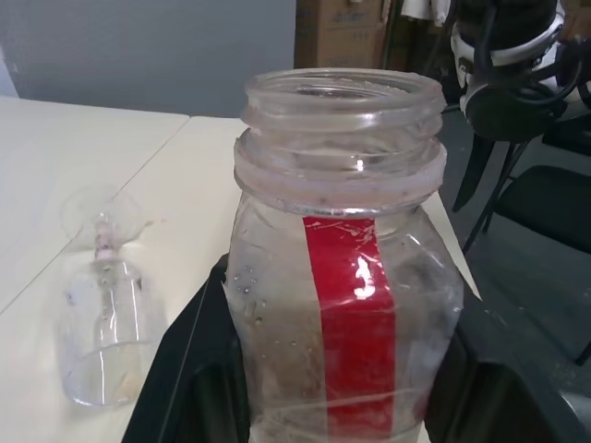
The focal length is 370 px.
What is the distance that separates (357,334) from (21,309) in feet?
1.02

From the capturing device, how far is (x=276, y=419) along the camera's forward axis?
0.07 metres

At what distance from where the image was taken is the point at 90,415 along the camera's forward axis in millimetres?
218

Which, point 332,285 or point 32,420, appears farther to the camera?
point 32,420

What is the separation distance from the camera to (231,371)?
6.1 centimetres

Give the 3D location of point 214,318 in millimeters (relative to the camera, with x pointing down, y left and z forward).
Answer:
(17, 15, 66)

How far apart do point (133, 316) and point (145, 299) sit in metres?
0.02

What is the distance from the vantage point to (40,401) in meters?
0.22

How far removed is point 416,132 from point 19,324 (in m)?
0.32

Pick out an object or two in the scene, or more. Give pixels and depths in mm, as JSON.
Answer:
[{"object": "red label strip", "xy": [350, 314], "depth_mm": 57}]

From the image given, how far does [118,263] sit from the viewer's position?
316 mm

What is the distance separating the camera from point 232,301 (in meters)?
0.07

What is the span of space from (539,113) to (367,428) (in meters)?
0.29

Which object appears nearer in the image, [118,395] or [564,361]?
[118,395]

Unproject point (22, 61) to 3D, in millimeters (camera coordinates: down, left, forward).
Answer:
(-317, 537, 696)

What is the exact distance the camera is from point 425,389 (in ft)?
0.21

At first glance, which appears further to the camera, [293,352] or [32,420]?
[32,420]

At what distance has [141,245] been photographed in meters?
0.34
